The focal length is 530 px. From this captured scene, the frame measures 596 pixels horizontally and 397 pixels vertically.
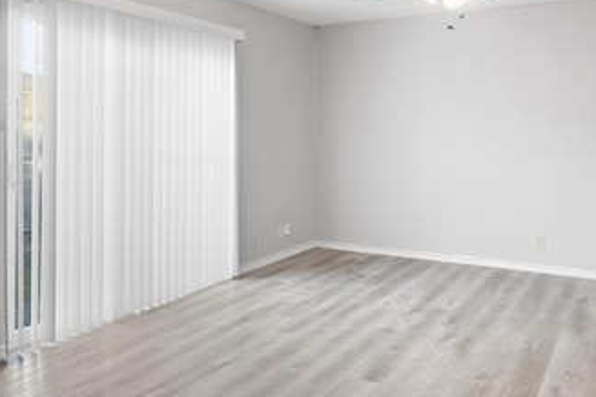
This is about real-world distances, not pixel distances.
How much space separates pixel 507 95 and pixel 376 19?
5.41 ft

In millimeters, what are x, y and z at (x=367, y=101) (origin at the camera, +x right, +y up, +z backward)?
(793, 1107, -5758)

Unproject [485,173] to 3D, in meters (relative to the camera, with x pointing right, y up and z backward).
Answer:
(1.91, 0.26, -5.15)

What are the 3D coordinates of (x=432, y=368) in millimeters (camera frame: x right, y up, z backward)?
(780, -948, -3061)

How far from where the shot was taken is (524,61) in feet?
15.7

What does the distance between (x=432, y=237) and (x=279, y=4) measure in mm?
2859

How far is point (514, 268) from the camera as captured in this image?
505cm

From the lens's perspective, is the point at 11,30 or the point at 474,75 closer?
the point at 11,30

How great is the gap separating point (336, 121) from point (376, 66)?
79 cm

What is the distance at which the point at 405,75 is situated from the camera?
547 centimetres

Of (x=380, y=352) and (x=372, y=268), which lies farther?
(x=372, y=268)

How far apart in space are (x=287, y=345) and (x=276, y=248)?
2.22 metres

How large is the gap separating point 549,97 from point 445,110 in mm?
1032

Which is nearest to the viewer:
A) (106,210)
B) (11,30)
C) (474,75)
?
(11,30)

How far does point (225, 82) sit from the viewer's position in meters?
4.80

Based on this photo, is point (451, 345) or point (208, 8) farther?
point (208, 8)

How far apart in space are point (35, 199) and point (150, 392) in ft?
4.62

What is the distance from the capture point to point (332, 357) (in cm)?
327

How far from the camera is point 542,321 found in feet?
12.1

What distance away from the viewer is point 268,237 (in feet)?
18.2

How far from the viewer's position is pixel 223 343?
356cm

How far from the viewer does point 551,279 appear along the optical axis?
4.69 metres

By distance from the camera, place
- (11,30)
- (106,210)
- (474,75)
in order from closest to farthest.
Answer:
(11,30) → (106,210) → (474,75)
